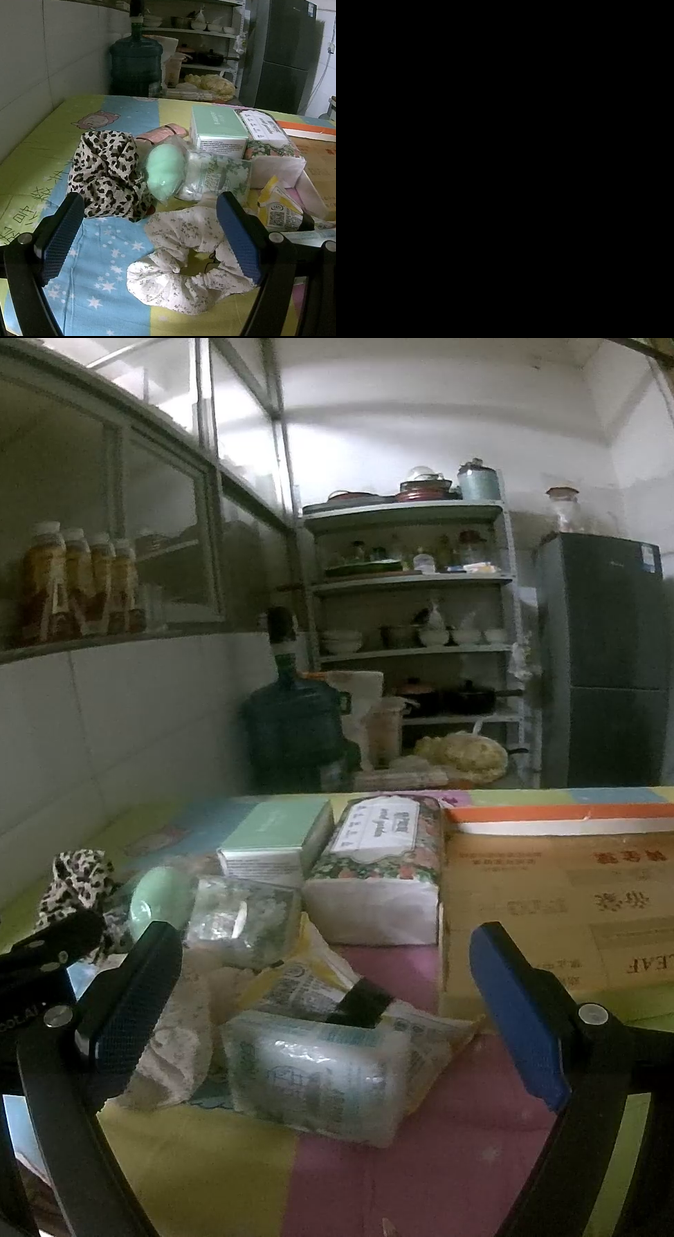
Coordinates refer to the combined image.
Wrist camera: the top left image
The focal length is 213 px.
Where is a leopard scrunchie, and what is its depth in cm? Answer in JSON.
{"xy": [107, 173], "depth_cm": 19.3}
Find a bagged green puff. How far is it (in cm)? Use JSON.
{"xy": [165, 171], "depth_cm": 20.3}
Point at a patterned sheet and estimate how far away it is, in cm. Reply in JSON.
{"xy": [98, 277], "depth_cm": 15.4}
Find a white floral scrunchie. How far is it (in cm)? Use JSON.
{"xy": [174, 269], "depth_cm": 14.0}
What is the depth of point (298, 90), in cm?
181.0
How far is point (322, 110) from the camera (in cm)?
163.1
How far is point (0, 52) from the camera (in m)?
0.255
